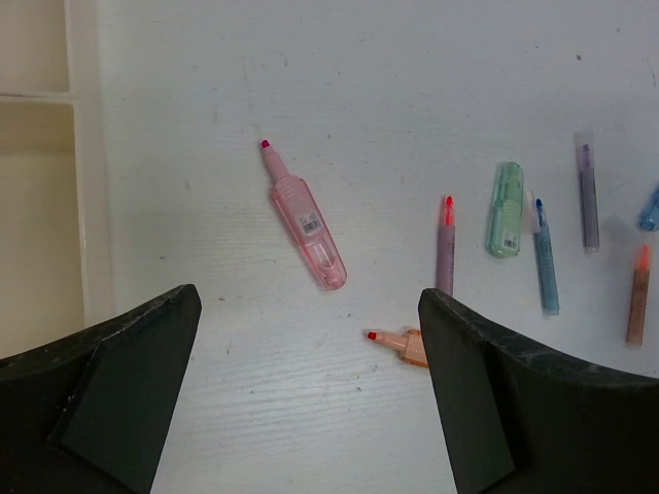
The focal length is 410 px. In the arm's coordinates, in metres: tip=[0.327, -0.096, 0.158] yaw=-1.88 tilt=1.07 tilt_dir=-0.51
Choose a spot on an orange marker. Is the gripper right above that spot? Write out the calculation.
Orange marker: at (642, 272)
Spot straight below the gripper: (244, 301)
Offset right in the picture ≈ 0.394 m
Offset up in the picture ≈ 0.034 m
Picture right, in the arm's axes = (cos(yaw), sin(yaw)) = (cos(-1.88), sin(-1.88)) = (-0.304, -0.953)
Picture up, in the arm's axes = (-sin(yaw), cos(yaw)) = (0.953, -0.304)
Move = offset right × picture right + offset up × picture up = 0.394 × (-0.304, -0.953) + 0.034 × (0.953, -0.304) = (-0.087, -0.386) m
Goal = tip + move = (0.327, -0.096) + (-0.087, -0.386) = (0.240, -0.482) m
Length of the move = √((-0.087)² + (-0.386)²) = 0.396 m
Lined up (within 0.02 m)? 0.396 ≥ 0.02, so no
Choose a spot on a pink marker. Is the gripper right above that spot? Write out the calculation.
Pink marker: at (296, 205)
Spot straight below the gripper: (244, 301)
Offset right in the picture ≈ 0.032 m
Offset up in the picture ≈ 0.068 m
Picture right, in the arm's axes = (cos(yaw), sin(yaw)) = (cos(-1.88), sin(-1.88)) = (-0.304, -0.953)
Picture up, in the arm's axes = (-sin(yaw), cos(yaw)) = (0.953, -0.304)
Move = offset right × picture right + offset up × picture up = 0.032 × (-0.304, -0.953) + 0.068 × (0.953, -0.304) = (0.055, -0.051) m
Goal = tip + move = (0.327, -0.096) + (0.055, -0.051) = (0.382, -0.147) m
Length of the move = √(0.055² + (-0.051)²) = 0.075 m
Lined up (within 0.02 m)? 0.075 ≥ 0.02, so no
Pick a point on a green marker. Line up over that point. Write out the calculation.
Green marker: at (505, 236)
Spot straight below the gripper: (244, 301)
Offset right in the picture ≈ 0.216 m
Offset up in the picture ≈ 0.057 m
Picture right, in the arm's axes = (cos(yaw), sin(yaw)) = (cos(-1.88), sin(-1.88)) = (-0.304, -0.953)
Picture up, in the arm's axes = (-sin(yaw), cos(yaw)) = (0.953, -0.304)
Move = offset right × picture right + offset up × picture up = 0.216 × (-0.304, -0.953) + 0.057 × (0.953, -0.304) = (-0.011, -0.223) m
Goal = tip + move = (0.327, -0.096) + (-0.011, -0.223) = (0.316, -0.319) m
Length of the move = √((-0.011)² + (-0.223)²) = 0.223 m
Lined up before moving (within 0.02 m)? 0.223 ≥ 0.02, so no
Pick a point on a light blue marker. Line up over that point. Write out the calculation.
Light blue marker: at (541, 239)
Spot straight below the gripper: (244, 301)
Offset right in the picture ≈ 0.264 m
Offset up in the picture ≈ 0.059 m
Picture right, in the arm's axes = (cos(yaw), sin(yaw)) = (cos(-1.88), sin(-1.88)) = (-0.304, -0.953)
Picture up, in the arm's axes = (-sin(yaw), cos(yaw)) = (0.953, -0.304)
Move = offset right × picture right + offset up × picture up = 0.264 × (-0.304, -0.953) + 0.059 × (0.953, -0.304) = (-0.024, -0.270) m
Goal = tip + move = (0.327, -0.096) + (-0.024, -0.270) = (0.303, -0.366) m
Length of the move = √((-0.024)² + (-0.270)²) = 0.271 m
Lined up before moving (within 0.02 m)? 0.271 ≥ 0.02, so no
